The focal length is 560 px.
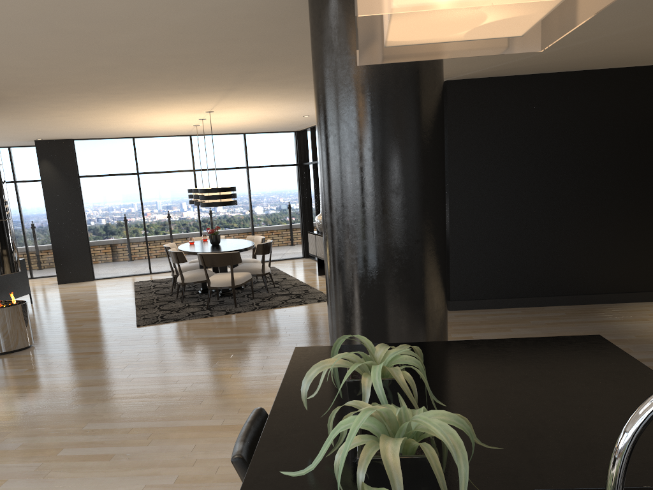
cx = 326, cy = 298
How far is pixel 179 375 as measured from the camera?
207 inches

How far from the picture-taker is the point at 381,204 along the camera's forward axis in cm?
305

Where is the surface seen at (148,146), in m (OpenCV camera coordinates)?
(-3.54, -3.03, 11.19)

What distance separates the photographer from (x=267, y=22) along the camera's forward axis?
3.69 meters

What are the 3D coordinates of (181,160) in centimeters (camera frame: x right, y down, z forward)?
(-295, -281, 1143)

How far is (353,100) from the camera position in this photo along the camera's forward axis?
9.59 ft

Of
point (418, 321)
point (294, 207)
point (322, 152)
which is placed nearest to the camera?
point (322, 152)

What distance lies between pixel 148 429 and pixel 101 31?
2738mm

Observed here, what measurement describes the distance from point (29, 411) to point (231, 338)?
2.30m

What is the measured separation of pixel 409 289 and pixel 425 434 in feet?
7.06

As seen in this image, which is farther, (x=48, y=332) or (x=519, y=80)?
(x=48, y=332)

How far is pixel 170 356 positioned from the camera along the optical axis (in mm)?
5886

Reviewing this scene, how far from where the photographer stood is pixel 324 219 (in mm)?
3179

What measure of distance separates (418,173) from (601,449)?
2.10m

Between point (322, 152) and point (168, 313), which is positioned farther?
point (168, 313)

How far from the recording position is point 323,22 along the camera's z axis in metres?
2.89

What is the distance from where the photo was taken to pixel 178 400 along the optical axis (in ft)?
15.3

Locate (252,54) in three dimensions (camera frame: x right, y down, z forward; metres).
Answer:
(-0.60, -1.99, 4.58)

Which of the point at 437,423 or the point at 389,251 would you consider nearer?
the point at 437,423

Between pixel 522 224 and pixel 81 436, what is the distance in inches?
208

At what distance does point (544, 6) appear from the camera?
4.24 feet

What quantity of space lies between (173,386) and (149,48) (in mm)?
2753

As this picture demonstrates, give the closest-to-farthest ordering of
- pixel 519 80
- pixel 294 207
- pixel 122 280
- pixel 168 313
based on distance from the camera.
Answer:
pixel 519 80 → pixel 168 313 → pixel 122 280 → pixel 294 207
